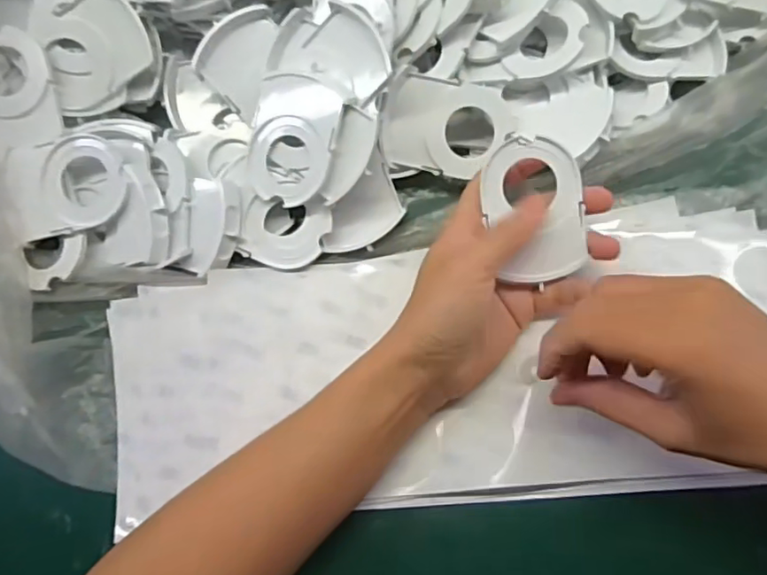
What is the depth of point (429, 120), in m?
0.34
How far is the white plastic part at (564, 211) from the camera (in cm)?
30.2
